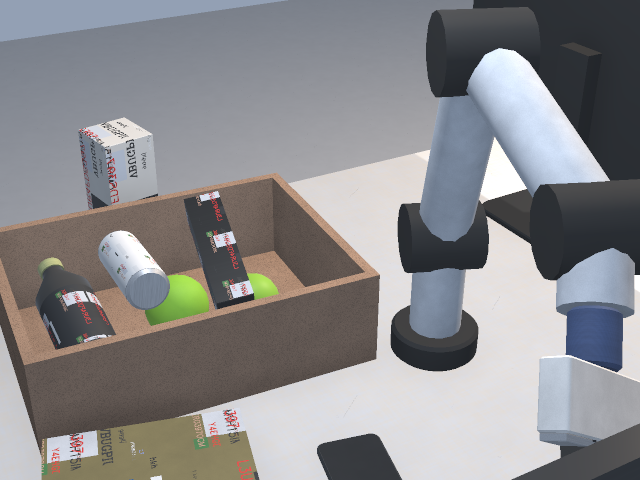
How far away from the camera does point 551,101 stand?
0.820 m

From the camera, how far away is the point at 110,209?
3.977ft

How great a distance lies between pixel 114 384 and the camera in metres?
0.983

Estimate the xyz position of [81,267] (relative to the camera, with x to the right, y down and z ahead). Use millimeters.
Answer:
(-313, 36, 1230)

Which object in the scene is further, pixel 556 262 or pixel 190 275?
pixel 190 275

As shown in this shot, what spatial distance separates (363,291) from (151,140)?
1.228ft

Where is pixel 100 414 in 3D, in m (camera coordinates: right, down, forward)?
(-0.233, 0.185, 0.993)

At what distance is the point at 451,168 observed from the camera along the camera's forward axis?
3.145ft

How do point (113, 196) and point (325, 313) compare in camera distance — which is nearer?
point (325, 313)

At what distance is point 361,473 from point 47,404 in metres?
0.328

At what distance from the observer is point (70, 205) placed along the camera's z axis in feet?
11.454

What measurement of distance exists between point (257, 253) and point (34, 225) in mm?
319

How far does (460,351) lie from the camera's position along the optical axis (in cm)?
110.3

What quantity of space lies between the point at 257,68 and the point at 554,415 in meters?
4.282

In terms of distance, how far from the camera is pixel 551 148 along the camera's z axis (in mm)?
788

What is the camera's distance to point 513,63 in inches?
32.92
